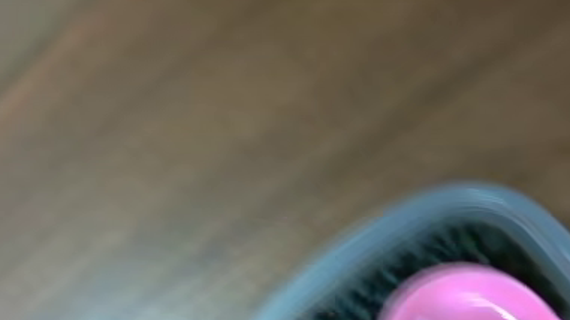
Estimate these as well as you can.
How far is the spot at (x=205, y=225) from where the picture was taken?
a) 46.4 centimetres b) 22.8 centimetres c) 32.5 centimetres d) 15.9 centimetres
c
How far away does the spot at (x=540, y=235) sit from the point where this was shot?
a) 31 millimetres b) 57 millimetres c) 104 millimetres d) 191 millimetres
d
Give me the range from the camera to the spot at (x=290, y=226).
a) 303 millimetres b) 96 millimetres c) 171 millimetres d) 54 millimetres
a
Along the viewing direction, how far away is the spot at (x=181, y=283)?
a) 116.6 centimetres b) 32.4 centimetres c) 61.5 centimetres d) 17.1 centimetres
b
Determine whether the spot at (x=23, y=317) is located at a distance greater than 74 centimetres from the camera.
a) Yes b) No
b
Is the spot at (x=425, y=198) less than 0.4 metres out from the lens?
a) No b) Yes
b
